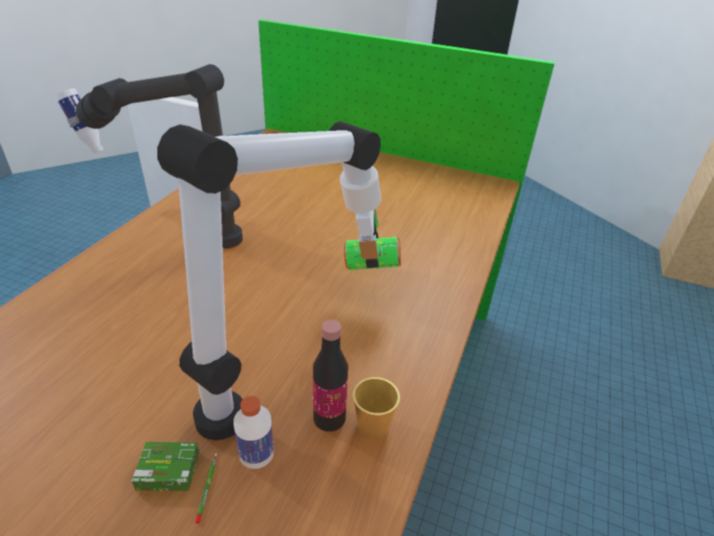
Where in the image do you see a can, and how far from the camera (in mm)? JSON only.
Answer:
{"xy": [385, 254], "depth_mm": 1107}

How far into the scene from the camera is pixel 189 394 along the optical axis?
968 millimetres

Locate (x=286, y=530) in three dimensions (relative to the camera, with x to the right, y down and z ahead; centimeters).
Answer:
(-10.6, 39.7, 77.5)

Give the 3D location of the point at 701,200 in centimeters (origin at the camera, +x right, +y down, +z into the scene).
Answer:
(146.4, -28.6, 217.0)

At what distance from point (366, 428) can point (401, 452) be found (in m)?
0.07

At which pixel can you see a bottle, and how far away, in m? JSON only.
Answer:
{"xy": [81, 130], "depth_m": 1.350}

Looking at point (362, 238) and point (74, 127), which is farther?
point (74, 127)

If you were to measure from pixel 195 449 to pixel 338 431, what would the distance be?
246 millimetres

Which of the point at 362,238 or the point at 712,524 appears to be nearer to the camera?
the point at 362,238

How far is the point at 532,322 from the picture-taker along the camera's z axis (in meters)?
2.12

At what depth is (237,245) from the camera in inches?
53.42

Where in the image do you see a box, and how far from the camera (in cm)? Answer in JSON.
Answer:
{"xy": [166, 466], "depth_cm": 81.8}

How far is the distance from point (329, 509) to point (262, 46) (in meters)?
1.58

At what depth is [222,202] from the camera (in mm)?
1275

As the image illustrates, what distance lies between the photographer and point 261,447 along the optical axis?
0.82 meters

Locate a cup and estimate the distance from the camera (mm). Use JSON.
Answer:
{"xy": [377, 402], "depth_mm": 934}

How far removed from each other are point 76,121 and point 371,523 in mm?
1139

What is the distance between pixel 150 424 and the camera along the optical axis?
91.1 cm

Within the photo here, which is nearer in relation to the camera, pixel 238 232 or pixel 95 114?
pixel 95 114

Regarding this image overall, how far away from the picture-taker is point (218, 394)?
0.82m

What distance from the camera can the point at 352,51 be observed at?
1.71 m
